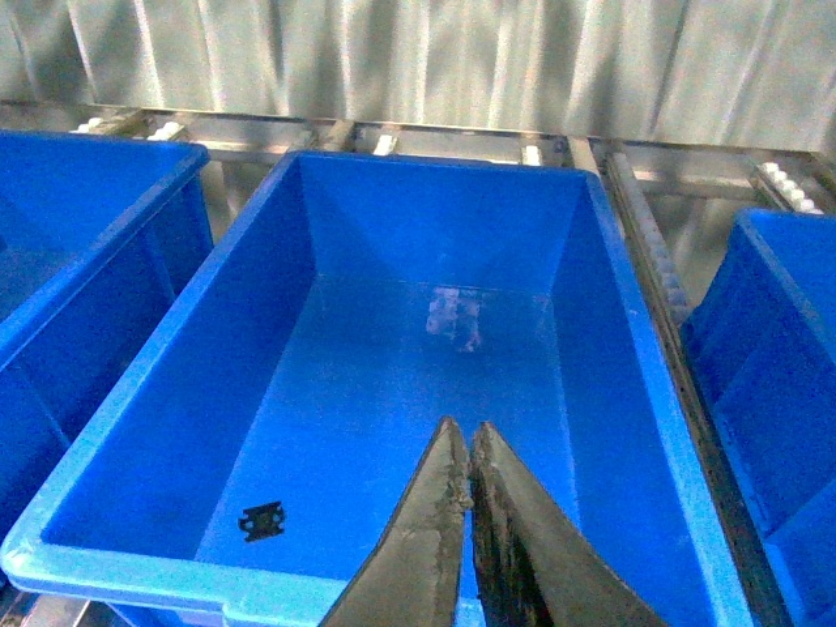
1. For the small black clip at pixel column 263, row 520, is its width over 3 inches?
nope
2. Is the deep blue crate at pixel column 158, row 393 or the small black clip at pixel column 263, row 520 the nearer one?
the deep blue crate
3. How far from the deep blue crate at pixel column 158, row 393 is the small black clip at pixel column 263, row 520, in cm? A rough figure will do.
15 centimetres
